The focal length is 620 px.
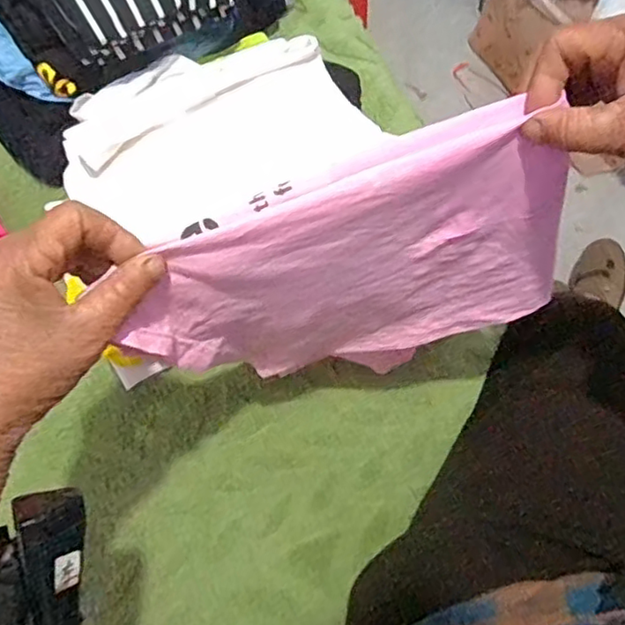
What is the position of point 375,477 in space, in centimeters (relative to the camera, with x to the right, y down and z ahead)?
(5.7, 14.1, 55.2)

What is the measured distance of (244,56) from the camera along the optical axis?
57.0 cm

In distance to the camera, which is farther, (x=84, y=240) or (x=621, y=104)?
(x=84, y=240)

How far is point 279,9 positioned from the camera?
67.7 cm

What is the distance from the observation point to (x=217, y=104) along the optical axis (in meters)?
0.57

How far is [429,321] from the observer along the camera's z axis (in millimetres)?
441

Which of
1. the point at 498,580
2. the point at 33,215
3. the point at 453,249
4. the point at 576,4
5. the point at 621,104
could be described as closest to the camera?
the point at 621,104

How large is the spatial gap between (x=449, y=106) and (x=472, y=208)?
0.92 metres

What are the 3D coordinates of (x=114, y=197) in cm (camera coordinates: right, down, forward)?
(-17.2, -10.4, 55.9)

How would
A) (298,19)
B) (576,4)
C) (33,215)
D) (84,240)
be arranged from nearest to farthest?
(84,240)
(33,215)
(298,19)
(576,4)

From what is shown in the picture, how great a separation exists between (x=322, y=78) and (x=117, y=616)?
0.48m

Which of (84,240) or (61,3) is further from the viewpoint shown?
(61,3)

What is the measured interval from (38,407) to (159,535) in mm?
290

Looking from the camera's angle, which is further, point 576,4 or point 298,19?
point 576,4

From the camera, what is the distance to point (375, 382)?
1.874 feet

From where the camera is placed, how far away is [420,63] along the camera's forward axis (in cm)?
121.0

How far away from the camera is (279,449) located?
0.56m

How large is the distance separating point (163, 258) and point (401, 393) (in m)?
0.31

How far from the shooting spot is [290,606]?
52.0 centimetres

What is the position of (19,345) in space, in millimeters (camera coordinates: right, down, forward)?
(-123, 13, 282)

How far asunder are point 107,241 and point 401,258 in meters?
0.16

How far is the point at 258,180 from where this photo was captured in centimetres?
56.5
